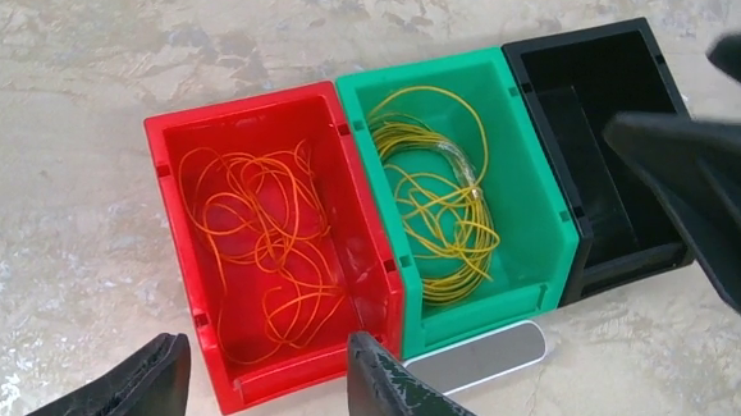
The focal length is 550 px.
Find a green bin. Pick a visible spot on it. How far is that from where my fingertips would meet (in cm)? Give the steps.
Where the fingertips would meet: at (266, 345), depth ~ 14.8 cm
Green bin: at (529, 211), depth ~ 37.0 cm
Ahead = object depth - fingertip depth = 37.0 - 14.8 = 22.2 cm
Right of the fingertips ~ 16.6 cm
Down from the fingertips ~ -5.2 cm
Total distance = sqrt(ahead**2 + right**2 + down**2) = sqrt(22.2**2 + 16.6**2 + (-5.2)**2) = 28.2 cm
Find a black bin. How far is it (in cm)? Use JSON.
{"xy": [590, 73], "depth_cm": 44.1}
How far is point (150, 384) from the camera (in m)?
0.105
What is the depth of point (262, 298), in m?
0.383
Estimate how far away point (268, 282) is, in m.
0.386
